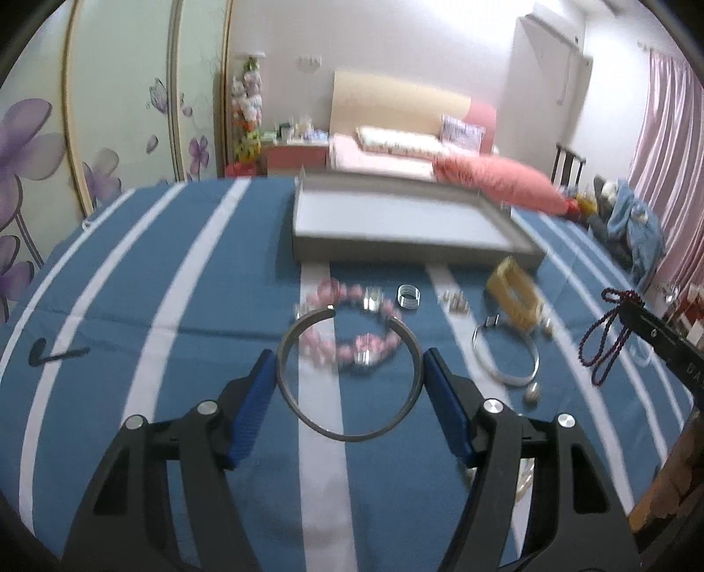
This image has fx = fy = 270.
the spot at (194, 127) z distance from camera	1274 millimeters.
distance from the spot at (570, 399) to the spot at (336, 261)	273 millimeters.
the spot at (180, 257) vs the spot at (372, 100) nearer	The spot at (180, 257).
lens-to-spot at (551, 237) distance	429 millimeters.
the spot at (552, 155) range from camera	2146 millimeters.
